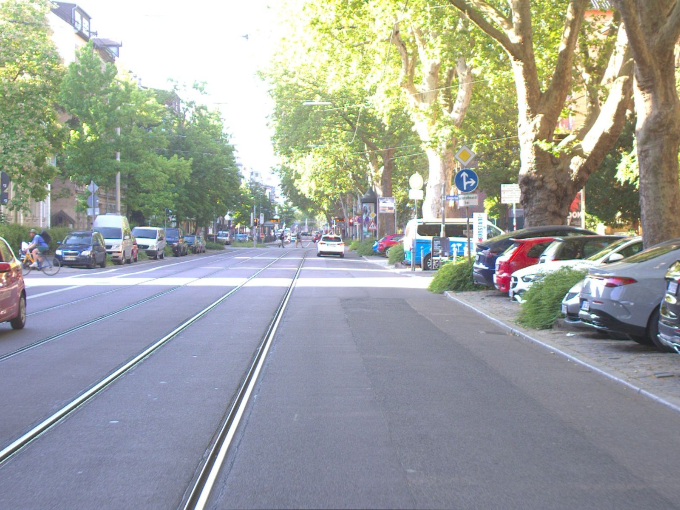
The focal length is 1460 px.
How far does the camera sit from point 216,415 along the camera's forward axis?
1214 centimetres

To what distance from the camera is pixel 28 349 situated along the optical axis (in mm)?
18883

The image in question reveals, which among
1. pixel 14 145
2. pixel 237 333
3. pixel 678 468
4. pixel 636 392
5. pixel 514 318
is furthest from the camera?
pixel 14 145

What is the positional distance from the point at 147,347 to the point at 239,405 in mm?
6465

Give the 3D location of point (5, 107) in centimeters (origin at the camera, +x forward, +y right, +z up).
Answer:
(6942, -1598, 700)

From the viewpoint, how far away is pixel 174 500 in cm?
840

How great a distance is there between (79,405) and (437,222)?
44879 mm

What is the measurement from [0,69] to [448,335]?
49.9m

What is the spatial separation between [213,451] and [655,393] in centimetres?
584

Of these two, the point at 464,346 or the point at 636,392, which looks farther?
the point at 464,346

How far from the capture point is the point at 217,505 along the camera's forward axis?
8.11m

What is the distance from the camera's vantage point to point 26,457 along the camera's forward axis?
10124mm

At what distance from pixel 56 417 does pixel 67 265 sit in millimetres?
40233

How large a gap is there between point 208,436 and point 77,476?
2014 mm

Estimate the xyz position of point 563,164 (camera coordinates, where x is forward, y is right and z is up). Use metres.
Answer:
(36.90, 5.65, 2.27)

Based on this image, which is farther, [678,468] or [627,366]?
[627,366]

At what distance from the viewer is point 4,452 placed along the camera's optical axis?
1010 cm

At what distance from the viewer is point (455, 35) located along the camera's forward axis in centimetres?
5935

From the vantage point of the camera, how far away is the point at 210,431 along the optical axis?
445 inches

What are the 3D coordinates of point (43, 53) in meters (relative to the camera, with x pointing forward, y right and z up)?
(69.29, -14.12, 9.56)

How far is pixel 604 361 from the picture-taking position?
1787 cm

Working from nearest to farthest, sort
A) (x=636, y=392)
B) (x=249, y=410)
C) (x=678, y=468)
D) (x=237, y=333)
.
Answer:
(x=678, y=468) → (x=249, y=410) → (x=636, y=392) → (x=237, y=333)

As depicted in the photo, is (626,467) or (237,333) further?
(237,333)
